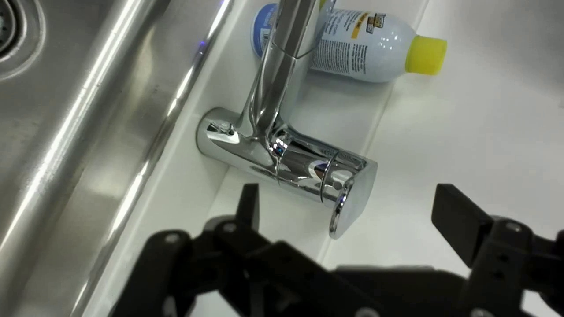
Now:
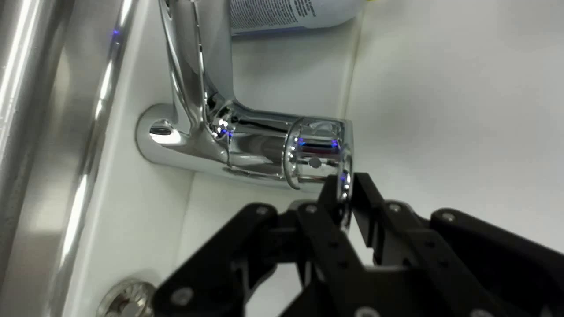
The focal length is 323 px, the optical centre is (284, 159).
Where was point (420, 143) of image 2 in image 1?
[421, 189]
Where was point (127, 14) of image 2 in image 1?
[215, 30]
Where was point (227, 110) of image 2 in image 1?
[283, 132]
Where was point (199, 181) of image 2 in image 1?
[231, 174]
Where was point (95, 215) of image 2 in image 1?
[154, 187]
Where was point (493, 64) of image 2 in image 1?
[489, 143]
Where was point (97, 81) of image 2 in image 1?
[177, 82]
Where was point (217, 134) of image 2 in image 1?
[273, 149]
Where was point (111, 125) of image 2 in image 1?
[180, 120]
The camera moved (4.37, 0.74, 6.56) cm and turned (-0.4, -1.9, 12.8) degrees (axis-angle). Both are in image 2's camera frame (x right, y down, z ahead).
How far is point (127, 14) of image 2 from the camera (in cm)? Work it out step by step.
Same point in image 1: (215, 30)
Lens distortion: small
Without the rotation = (215, 30) rotated by (0.4, 1.9, -12.8) degrees = (199, 46)
Shift in x = 199 - 127 = 72 px
Pixels from centre = 199 - 284 = -85 px
Depth = (focal length * move right - pixels from centre * move ahead) / shift = (323 * 4.37 - (-85) * 6.56) / 72 = (1411.51 - (-557.6)) / 72 = 1969.11 / 72 = 27.3 cm
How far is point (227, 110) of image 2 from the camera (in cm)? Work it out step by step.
Same point in image 1: (283, 132)
Lens distortion: small
Without the rotation = (283, 132) rotated by (0.4, 1.9, -12.8) degrees = (287, 129)
Shift in x = 287 - 227 = 60 px
Pixels from centre = 287 - 284 = 3 px
Depth = (focal length * move right - pixels from centre * move ahead) / shift = (323 * 4.37 - 3 * 6.56) / 60 = (1411.51 - 19.68) / 60 = 1391.83 / 60 = 23.2 cm
